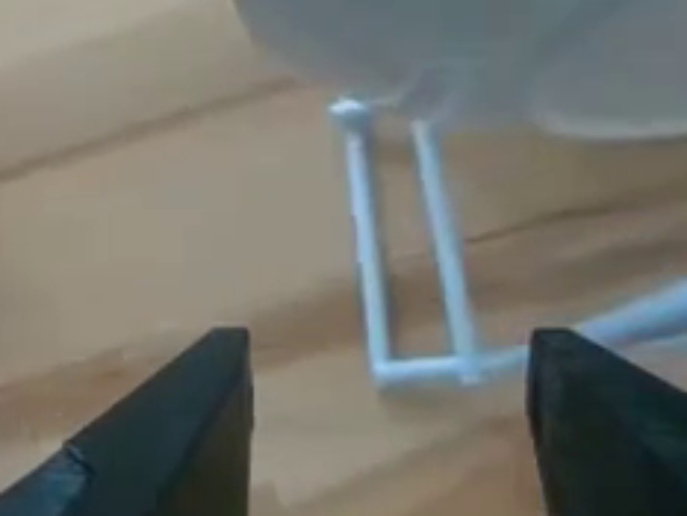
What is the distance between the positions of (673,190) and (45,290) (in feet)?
0.554

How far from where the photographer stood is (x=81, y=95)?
0.263 meters

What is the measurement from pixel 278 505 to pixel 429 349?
5.6 centimetres

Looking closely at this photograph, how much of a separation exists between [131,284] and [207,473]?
18.4 cm

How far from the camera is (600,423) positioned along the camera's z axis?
87 mm

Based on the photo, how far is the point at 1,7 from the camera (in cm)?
26.7

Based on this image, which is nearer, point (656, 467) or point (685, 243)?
point (656, 467)

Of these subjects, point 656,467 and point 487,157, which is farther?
point 487,157

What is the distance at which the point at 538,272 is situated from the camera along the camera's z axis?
0.250m

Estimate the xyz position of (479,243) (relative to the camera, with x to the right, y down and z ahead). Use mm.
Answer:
(35, -4, 252)

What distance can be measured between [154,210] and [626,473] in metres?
0.194

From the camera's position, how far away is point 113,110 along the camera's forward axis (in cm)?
26.2

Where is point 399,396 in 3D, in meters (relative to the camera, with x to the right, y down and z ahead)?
(0.014, 0.035, 0.250)

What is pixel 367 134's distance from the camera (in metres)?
0.256

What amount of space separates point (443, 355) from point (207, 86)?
3.79 inches

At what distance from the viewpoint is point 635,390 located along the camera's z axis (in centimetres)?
8.9

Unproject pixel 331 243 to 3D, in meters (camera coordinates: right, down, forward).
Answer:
(-0.003, -0.004, 0.254)

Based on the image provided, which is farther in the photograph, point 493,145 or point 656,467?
point 493,145

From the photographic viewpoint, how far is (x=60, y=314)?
258 millimetres

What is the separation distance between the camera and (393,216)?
25.4 centimetres

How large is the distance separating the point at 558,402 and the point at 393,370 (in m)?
0.155
